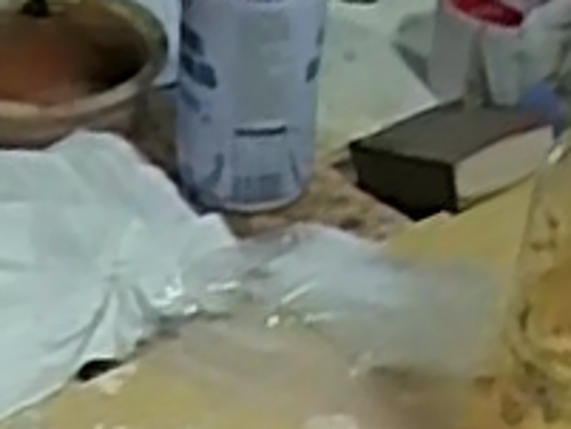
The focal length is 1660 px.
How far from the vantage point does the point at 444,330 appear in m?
0.639

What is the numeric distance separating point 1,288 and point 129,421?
0.103 metres

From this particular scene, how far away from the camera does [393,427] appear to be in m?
0.634

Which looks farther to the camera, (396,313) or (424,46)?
(424,46)

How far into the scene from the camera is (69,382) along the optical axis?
667 millimetres

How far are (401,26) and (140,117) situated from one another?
184mm

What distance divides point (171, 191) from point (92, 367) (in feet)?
0.437

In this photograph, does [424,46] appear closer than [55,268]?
No

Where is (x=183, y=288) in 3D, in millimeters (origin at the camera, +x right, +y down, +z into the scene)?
(-41, 30, 665)

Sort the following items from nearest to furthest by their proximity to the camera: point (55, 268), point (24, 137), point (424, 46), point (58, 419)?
point (58, 419) → point (55, 268) → point (24, 137) → point (424, 46)

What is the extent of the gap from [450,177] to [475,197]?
0.57 inches

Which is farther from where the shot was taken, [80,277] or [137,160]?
[137,160]

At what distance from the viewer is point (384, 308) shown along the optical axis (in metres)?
0.653

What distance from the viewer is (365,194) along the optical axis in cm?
78.1

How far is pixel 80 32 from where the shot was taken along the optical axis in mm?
850

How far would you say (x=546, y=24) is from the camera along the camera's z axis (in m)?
0.804

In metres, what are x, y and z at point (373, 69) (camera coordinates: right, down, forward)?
(0.048, -0.078, 0.899)

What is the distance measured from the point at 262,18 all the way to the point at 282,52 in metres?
0.021

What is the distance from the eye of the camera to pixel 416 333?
0.640m

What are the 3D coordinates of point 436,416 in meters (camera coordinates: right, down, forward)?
(0.057, 0.077, 0.635)

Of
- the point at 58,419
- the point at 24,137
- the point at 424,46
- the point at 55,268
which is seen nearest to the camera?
the point at 58,419

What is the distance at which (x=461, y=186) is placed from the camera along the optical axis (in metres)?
0.742

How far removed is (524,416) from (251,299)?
0.147 m
